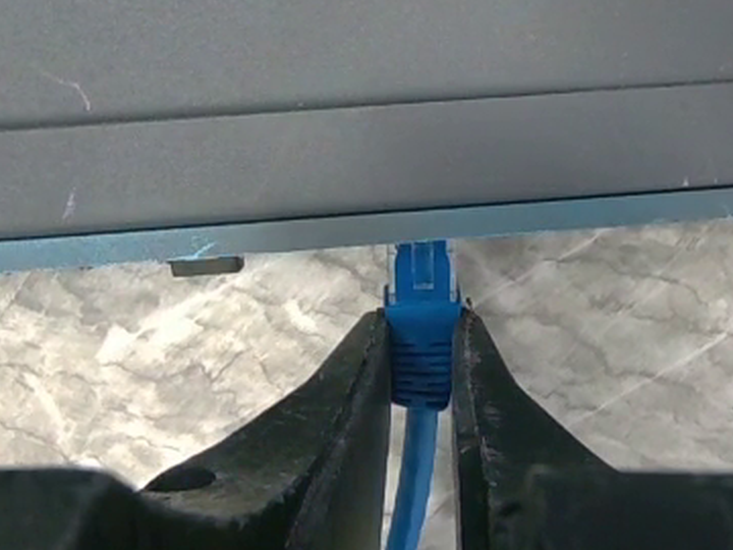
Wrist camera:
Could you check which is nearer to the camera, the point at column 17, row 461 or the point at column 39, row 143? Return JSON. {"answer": "point at column 39, row 143"}
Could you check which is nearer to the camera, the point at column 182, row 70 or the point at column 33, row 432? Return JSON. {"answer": "point at column 182, row 70"}
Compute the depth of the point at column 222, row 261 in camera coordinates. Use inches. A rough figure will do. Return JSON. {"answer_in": 6}
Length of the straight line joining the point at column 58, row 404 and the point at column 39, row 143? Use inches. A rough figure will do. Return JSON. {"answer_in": 3}
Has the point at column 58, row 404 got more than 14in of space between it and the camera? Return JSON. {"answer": false}
